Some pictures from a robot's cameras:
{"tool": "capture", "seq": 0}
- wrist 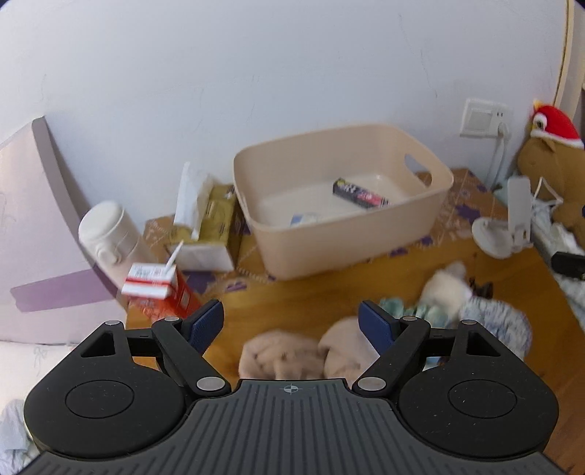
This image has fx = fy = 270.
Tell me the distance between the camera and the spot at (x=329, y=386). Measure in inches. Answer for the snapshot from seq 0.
2.4

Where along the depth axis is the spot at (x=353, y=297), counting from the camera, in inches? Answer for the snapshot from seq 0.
13.8

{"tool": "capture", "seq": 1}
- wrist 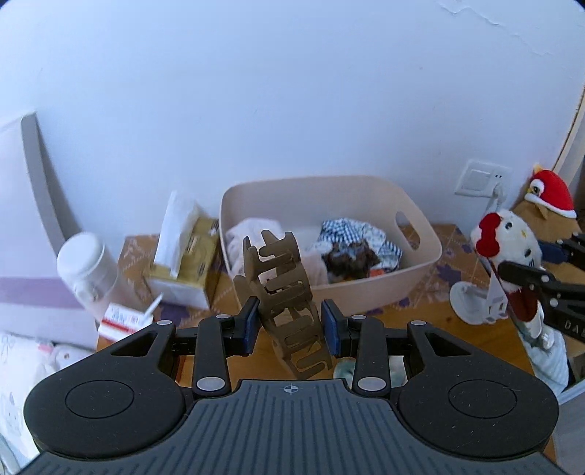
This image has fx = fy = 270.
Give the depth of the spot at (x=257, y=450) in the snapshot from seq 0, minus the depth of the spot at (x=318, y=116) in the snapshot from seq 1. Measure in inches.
-13.0

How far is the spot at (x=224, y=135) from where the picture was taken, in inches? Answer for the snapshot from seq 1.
15.7

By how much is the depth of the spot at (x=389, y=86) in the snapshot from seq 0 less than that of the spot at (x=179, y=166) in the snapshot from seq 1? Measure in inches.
3.2

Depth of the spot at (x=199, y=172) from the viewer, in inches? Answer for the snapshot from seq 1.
17.3

